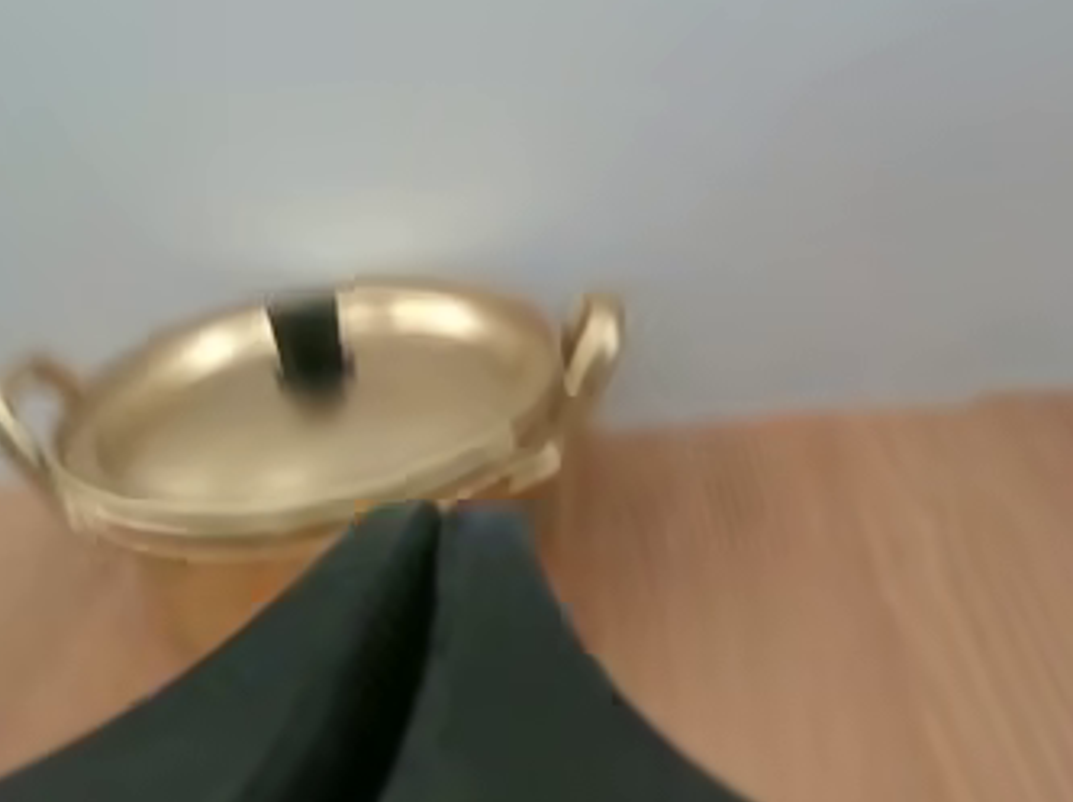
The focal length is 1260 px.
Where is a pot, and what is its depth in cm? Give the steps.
Position in the image: (301, 423)
Endpoints: (61, 514), (600, 386)
Size in the image = √((600 − 61)² + (514 − 386)²) = 554 px
Real size ≈ 16.7 cm
Distance from the camera = focal length × real size ÷ size in the image = 1260 × 16.7 ÷ 554 = 38.0 cm
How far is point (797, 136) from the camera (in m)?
0.476
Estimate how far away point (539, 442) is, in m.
0.388
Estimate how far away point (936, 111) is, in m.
0.470
